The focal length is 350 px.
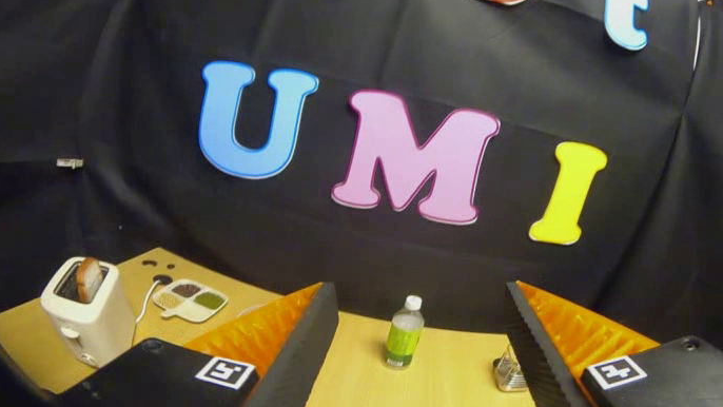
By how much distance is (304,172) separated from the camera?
84.6cm

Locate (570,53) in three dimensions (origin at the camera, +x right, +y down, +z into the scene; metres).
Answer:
(0.516, -0.423, 0.669)

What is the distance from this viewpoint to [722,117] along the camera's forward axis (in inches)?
20.97

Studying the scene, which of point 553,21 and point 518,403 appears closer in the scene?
point 518,403

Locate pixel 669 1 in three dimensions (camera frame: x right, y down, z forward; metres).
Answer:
(0.927, -0.686, 0.551)

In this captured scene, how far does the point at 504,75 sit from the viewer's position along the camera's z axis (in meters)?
0.71

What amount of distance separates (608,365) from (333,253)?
0.84 meters

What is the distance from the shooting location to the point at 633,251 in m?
0.77

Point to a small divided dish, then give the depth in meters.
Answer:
[194,301], 0.756 meters

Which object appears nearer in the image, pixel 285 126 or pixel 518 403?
pixel 518 403

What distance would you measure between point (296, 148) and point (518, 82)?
1.875 feet

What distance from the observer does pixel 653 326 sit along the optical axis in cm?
70.0

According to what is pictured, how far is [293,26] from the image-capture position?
76.4 cm

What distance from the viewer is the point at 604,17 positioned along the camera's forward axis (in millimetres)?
625

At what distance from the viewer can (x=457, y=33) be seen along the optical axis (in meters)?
0.70

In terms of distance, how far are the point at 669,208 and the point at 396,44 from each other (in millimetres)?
926

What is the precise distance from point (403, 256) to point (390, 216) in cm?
12.3
